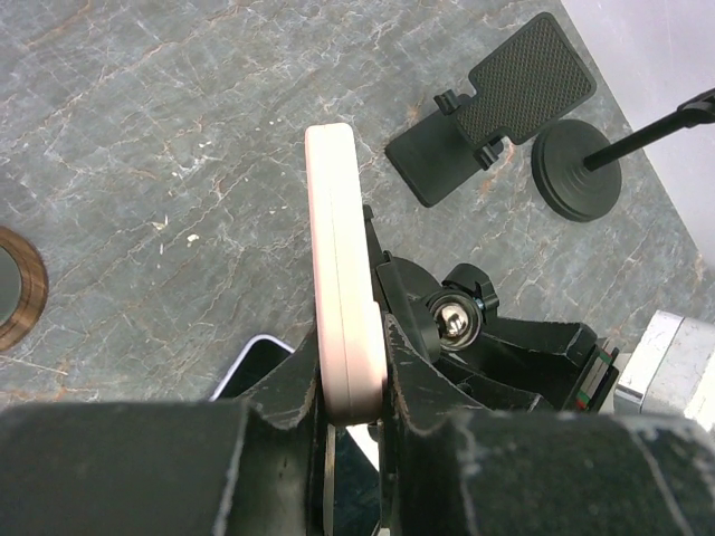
Operator: Which is further into the scene, the point at 473,105 or the point at 15,236?
Robot: point at 473,105
Operator: Which is further into the scene, the point at 108,333 or the point at 375,150?
Robot: point at 375,150
Operator: Which is further into the scene, the point at 396,114 or the point at 19,299?
Robot: point at 396,114
Operator: Give me the depth of the point at 628,95. Give it in centimeters. Round it.
Robot: 53
Operator: If you stretched a string from the point at 396,114 straight to the point at 628,95, how long would it be? Give it in centimeters. Round it.
Robot: 32
Operator: How much distance lies between the point at 108,333 and the point at 375,150, point to point? Give it in centimeters. Round it.
Robot: 26
